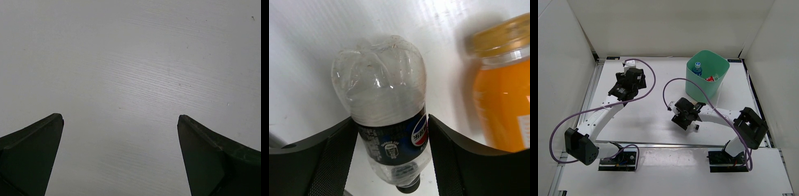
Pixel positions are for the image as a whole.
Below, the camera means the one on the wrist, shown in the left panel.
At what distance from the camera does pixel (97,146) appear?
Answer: It's about 36.4cm away.
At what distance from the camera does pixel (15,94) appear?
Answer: It's about 38.2cm away.
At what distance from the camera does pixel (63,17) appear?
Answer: It's about 40.4cm away.
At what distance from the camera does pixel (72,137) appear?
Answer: It's about 36.7cm away.
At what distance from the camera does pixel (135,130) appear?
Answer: It's about 36.6cm away.
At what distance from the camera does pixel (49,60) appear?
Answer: It's about 39.1cm away.
